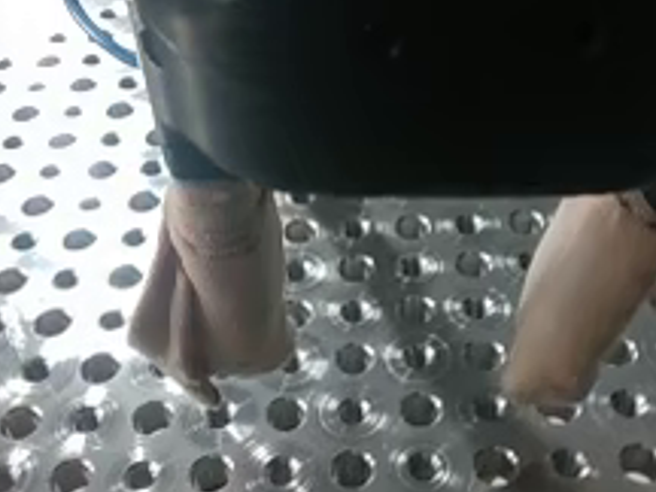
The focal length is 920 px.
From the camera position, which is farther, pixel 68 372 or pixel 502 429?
pixel 68 372

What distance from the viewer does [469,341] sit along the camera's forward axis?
204 millimetres

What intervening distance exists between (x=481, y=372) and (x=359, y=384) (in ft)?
0.09

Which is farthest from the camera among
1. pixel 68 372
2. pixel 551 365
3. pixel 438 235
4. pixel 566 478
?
pixel 438 235

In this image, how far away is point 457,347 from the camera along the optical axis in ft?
0.67

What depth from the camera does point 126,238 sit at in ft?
0.79

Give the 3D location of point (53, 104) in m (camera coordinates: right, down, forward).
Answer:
(-0.083, -0.043, 0.286)

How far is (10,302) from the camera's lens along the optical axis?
226 millimetres

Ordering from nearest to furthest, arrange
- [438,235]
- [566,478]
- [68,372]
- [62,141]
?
[566,478] < [68,372] < [438,235] < [62,141]

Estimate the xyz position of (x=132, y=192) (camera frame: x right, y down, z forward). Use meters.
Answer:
(-0.053, -0.014, 0.253)

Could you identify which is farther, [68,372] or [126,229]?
[126,229]

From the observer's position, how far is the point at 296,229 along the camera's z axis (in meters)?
0.24

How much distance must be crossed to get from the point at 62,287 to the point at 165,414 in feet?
0.17

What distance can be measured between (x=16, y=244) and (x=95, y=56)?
0.09 meters

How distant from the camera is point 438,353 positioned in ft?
0.66

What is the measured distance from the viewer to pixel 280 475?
0.600ft

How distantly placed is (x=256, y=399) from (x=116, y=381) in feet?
0.11

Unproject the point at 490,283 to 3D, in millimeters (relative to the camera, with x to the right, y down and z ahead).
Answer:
(38, 9, 216)

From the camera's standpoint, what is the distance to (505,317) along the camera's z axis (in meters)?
0.21

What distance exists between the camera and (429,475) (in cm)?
18.0

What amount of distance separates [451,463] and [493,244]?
0.212 feet

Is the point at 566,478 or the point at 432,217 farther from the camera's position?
the point at 432,217

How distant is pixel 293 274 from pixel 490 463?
0.07m
